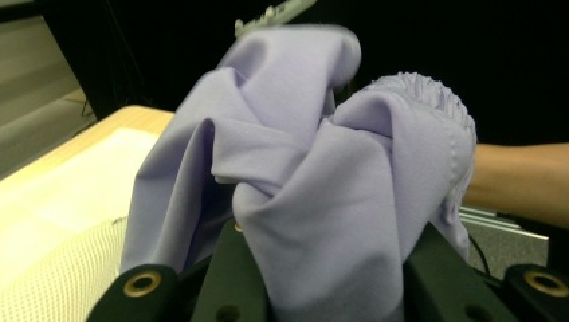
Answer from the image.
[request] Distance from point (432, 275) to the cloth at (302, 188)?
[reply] 1.3 in
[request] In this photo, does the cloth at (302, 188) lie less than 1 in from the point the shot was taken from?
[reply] No
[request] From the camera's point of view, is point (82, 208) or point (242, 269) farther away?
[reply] Point (82, 208)
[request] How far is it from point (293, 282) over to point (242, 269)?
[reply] 0.5 in
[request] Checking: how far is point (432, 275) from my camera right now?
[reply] 2.4 in
